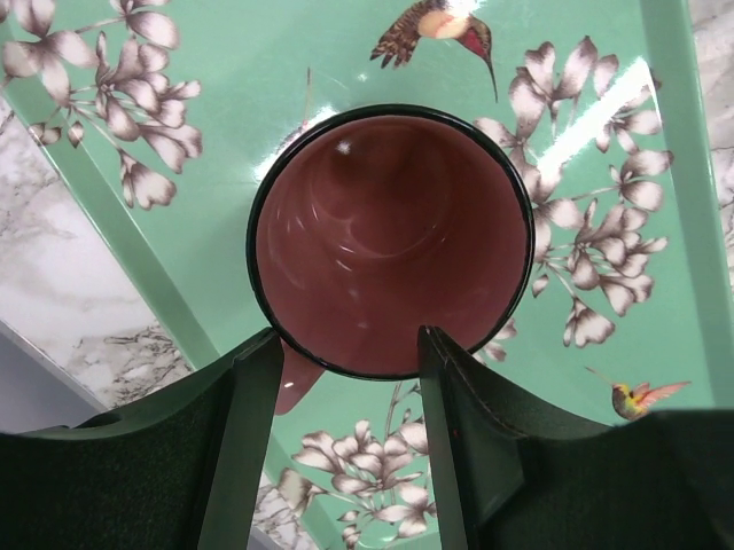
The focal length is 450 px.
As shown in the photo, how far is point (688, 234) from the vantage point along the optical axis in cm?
25.8

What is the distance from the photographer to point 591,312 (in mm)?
276

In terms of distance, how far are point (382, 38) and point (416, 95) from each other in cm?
3.2

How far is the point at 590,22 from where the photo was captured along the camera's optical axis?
0.718 ft

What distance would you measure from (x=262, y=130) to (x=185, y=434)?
192 mm

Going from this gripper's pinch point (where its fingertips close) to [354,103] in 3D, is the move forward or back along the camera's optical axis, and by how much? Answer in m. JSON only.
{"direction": "forward", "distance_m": 0.080}

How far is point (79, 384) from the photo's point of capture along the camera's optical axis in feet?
0.96

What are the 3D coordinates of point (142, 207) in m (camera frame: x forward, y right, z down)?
(0.246, -0.126, -0.040)

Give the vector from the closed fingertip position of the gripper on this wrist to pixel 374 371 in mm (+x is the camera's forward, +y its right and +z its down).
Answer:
(7, 8, 13)

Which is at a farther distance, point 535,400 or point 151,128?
point 151,128

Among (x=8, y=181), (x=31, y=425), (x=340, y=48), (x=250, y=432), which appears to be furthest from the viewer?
(x=31, y=425)

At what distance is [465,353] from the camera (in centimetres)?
11.4

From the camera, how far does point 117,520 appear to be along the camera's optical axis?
5.6 cm

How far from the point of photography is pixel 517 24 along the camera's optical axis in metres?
0.22

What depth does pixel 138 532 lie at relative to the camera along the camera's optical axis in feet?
0.20

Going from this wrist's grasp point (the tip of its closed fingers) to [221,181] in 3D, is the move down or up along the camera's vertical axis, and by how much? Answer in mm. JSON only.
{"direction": "up", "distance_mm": 72}

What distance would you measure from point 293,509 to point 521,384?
181mm

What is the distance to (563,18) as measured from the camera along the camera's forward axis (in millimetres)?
218

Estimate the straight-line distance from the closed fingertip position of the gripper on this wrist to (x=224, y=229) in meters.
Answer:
0.14

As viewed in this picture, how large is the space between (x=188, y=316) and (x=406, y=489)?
19.7 centimetres

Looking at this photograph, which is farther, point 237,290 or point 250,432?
point 237,290

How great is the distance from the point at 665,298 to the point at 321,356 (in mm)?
233

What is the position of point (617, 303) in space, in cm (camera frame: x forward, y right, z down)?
(27.4, 15.1, 1.4)

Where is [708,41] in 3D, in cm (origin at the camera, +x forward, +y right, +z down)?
(22.7, 17.2, -12.2)

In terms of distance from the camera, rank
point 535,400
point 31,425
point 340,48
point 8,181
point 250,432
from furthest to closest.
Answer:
1. point 31,425
2. point 8,181
3. point 340,48
4. point 250,432
5. point 535,400

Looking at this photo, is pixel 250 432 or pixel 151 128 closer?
pixel 250 432

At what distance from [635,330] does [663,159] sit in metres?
0.10
